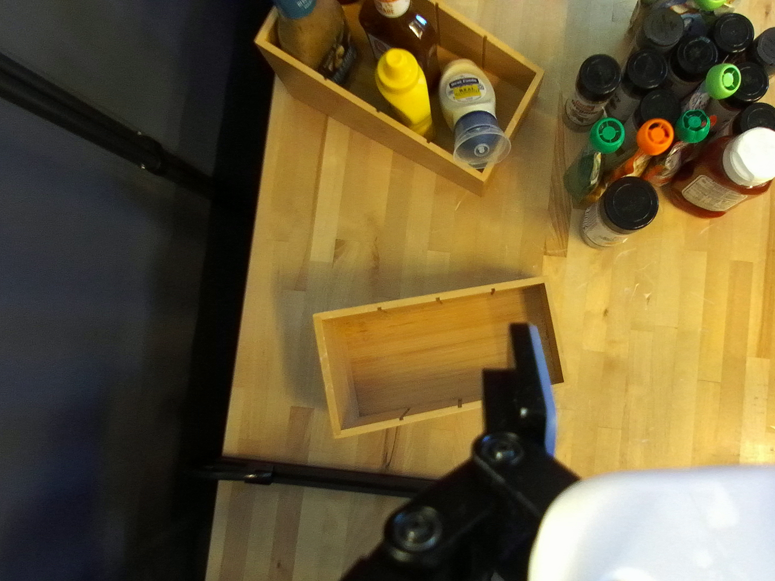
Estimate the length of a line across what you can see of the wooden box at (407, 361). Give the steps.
Real span ≈ 26.4 cm
Edges: (323, 376), (555, 336)
Span in pixels = √((555 - 323)² + (376 - 336)²) = 235 px
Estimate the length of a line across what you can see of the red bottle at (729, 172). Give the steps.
Real span ≈ 7.1 cm
Edges: (712, 140), (744, 200)
Span in pixels = √((744 - 712)² + (200 - 140)²) = 68 px
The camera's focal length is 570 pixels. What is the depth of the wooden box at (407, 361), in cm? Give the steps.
Distance from the camera = focal length · real span / span in pixels = 570 · 26.4 / 235 = 64.0 cm
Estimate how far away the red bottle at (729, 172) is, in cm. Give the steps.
Distance from the camera = focal length · real span / span in pixels = 570 · 7.1 / 68 = 59.5 cm
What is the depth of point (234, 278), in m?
0.920
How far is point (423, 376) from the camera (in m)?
0.668
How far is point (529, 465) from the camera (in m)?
0.101
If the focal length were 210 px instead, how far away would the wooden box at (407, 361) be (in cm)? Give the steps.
Distance from the camera = focal length · real span / span in pixels = 210 · 26.4 / 235 = 23.6 cm
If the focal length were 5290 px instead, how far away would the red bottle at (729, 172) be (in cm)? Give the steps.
Distance from the camera = focal length · real span / span in pixels = 5290 · 7.1 / 68 = 552.3 cm
